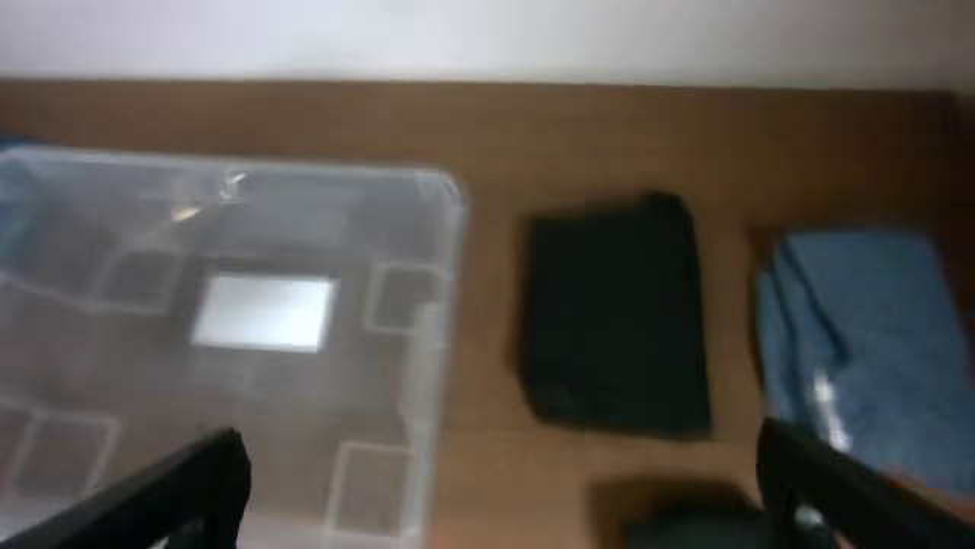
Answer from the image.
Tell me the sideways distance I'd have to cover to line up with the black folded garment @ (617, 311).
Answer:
11.6 centimeters to the right, more or less.
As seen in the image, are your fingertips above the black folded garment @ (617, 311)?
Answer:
No.
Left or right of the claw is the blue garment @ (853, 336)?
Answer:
Hmm, right.
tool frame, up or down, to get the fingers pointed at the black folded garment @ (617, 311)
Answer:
It's down.
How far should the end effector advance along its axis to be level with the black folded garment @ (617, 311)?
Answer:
About 30.8 centimeters.
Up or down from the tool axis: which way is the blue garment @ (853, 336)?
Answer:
Move down.
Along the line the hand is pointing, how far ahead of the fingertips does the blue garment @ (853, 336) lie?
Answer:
28.0 centimeters forward.
